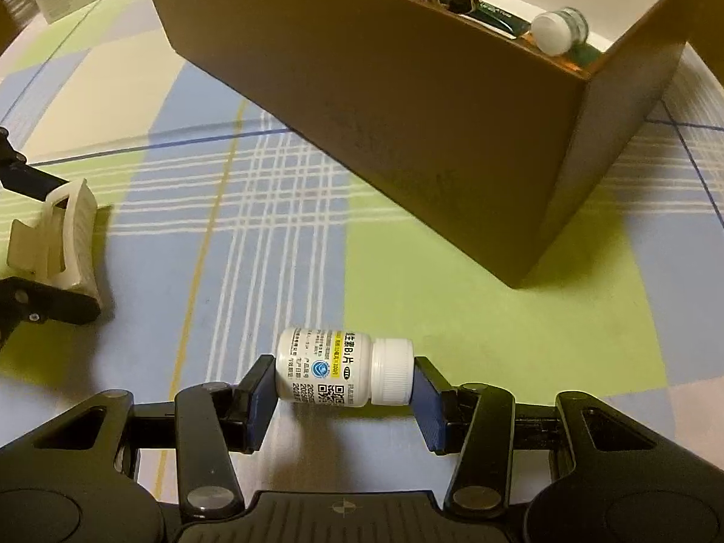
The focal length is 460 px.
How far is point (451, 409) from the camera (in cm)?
10.2
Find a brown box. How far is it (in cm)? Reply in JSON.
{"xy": [484, 138], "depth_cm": 14.5}
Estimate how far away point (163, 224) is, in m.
0.251
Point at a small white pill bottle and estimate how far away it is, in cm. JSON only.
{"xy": [329, 368], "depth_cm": 13.5}
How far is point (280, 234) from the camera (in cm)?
23.4
